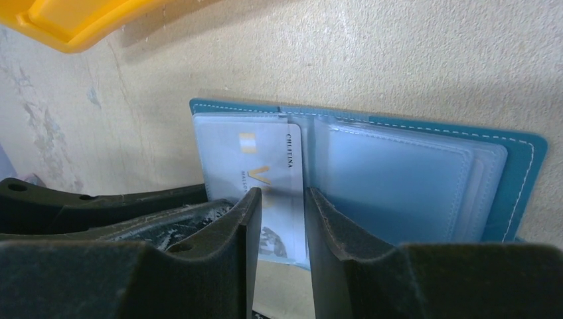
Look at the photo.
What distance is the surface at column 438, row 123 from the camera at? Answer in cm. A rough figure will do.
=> 11 cm
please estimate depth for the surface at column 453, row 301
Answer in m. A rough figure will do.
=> 0.03 m
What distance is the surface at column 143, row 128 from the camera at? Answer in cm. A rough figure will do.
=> 21 cm
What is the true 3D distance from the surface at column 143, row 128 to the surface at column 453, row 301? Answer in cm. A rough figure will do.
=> 23 cm
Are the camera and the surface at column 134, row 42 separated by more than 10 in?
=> No
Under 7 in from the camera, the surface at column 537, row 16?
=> Yes
